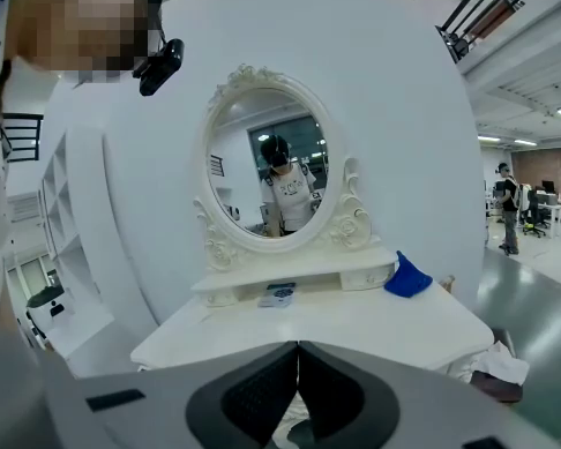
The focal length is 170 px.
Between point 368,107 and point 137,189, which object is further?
point 137,189

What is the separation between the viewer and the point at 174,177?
0.731m

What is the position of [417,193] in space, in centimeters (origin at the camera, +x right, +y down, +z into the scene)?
(48.3, -13.0, 52.5)

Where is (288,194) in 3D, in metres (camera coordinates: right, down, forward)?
(0.027, -0.111, 0.645)

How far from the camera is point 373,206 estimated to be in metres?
0.562

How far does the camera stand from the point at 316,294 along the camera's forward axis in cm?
52.9

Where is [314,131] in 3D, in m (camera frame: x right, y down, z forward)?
(0.113, -0.330, 0.584)

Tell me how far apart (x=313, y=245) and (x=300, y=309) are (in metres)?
0.237

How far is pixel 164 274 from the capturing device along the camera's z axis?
840mm

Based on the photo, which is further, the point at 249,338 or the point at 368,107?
the point at 368,107

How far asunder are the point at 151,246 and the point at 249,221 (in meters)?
0.603

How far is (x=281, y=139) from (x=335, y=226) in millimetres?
371

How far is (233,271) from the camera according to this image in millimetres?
682

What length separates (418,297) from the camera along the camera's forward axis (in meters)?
0.365

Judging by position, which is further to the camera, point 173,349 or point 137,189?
point 137,189

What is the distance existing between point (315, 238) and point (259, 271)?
0.238m

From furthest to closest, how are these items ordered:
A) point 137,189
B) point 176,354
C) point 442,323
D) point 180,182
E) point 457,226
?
1. point 137,189
2. point 180,182
3. point 457,226
4. point 176,354
5. point 442,323

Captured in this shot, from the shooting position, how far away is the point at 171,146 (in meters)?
0.715

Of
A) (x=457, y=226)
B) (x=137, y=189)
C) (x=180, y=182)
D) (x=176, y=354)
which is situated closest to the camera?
(x=176, y=354)

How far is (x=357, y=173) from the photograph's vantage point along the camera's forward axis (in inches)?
21.93

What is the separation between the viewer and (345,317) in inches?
15.14

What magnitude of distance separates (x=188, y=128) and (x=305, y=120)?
1.582 feet

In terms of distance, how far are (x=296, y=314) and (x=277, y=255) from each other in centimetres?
24.4
